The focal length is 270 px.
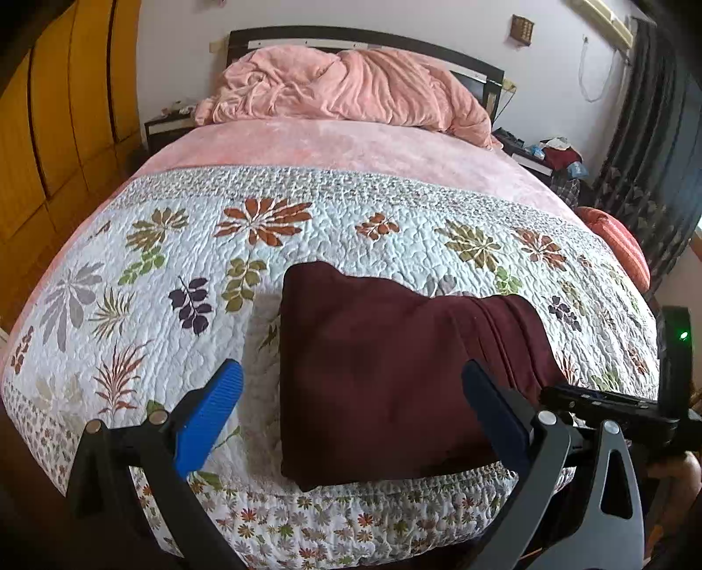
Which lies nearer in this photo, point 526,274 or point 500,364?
point 500,364

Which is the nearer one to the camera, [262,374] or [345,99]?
[262,374]

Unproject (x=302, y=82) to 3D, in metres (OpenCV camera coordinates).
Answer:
(-0.230, -0.939, 0.954)

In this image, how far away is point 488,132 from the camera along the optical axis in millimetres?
1151

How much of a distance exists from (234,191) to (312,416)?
48.2cm

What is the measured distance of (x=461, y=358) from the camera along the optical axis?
0.243 metres

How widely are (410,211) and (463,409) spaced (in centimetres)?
40.8

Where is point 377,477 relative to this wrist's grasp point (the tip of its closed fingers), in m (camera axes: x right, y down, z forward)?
(0.018, 0.103, 0.031)

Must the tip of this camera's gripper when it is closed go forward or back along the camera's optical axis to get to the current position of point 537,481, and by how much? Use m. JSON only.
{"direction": "back", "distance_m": 0.090}

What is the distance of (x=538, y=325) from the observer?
27.2 centimetres

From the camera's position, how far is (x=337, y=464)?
0.162 meters

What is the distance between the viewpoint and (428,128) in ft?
3.957

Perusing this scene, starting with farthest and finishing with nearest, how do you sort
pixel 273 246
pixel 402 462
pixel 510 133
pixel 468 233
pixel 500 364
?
pixel 510 133 > pixel 468 233 > pixel 273 246 > pixel 500 364 > pixel 402 462

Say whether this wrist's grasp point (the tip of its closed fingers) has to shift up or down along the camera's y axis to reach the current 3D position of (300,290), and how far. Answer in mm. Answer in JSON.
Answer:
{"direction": "up", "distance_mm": 33}

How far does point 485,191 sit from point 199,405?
838mm

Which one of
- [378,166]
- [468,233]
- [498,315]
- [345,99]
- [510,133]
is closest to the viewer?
[498,315]

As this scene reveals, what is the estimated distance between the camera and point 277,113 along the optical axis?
998 mm

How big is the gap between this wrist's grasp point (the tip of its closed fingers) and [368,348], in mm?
105

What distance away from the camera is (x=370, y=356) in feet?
0.747

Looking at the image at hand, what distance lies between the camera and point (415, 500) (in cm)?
18.4

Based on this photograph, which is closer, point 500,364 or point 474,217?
point 500,364

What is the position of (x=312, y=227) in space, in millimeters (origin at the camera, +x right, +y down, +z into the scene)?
(-68, -101, 440)

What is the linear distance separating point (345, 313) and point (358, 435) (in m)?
0.115

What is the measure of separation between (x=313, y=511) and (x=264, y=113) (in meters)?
1.327

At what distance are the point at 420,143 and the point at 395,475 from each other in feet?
3.649

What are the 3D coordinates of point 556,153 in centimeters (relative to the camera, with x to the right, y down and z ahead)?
(166.9, -111.0, 153.4)

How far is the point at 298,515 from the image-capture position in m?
0.164
